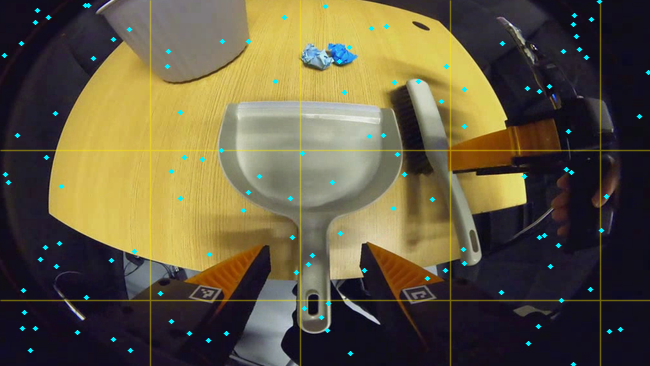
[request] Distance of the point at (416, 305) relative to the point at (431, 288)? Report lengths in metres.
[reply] 0.015 m
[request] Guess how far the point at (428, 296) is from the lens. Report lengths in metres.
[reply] 0.069 m
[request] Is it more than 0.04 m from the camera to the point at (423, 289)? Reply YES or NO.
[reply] YES
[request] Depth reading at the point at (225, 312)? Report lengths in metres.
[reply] 0.063 m
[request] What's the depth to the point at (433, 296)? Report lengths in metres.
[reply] 0.068 m
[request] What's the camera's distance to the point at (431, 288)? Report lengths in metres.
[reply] 0.074 m
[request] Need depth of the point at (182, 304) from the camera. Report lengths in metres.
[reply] 0.053 m
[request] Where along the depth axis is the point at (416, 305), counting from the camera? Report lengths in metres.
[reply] 0.064 m
